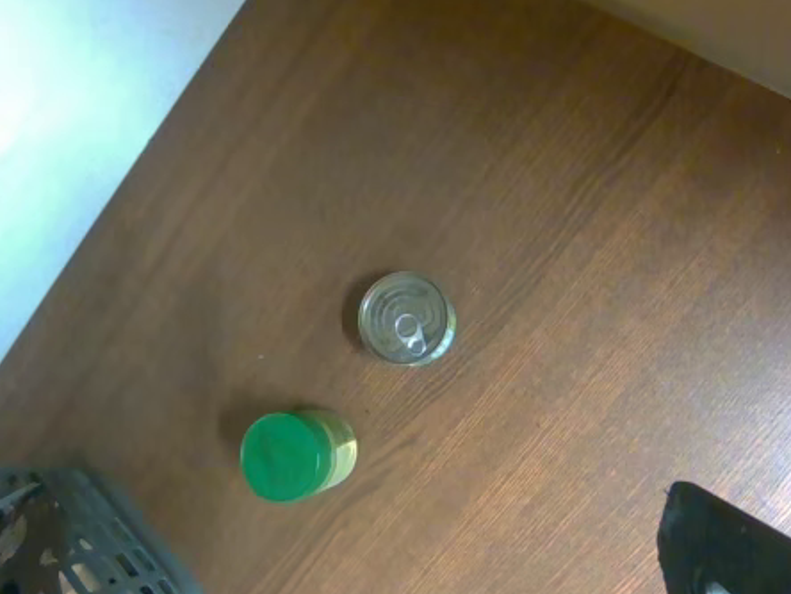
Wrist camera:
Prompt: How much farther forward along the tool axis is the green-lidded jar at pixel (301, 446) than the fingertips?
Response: Around 10.5 inches.

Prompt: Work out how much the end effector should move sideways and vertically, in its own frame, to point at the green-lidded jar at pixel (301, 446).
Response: 1.9 inches to the left / 7.9 inches down.

